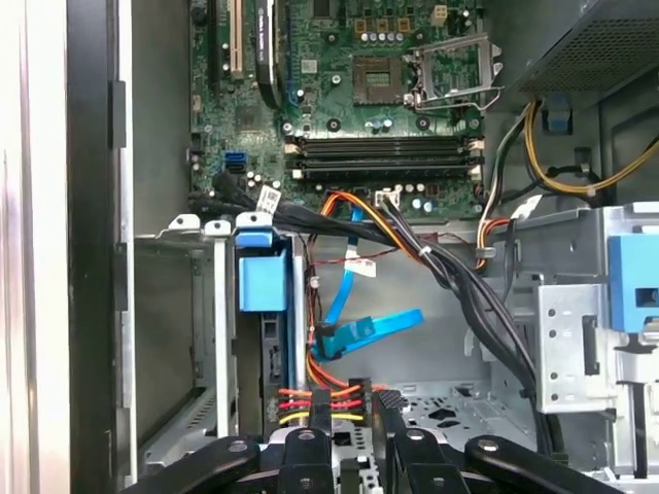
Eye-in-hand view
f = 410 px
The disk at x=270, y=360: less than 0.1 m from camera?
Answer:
Nope
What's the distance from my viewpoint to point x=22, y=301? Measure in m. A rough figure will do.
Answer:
0.36 m
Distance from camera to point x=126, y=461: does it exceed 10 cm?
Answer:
Yep
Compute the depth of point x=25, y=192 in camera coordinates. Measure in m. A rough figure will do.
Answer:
0.36 m
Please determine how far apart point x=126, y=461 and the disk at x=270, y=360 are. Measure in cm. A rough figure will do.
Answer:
8 cm
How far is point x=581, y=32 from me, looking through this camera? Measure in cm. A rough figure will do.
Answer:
23 cm
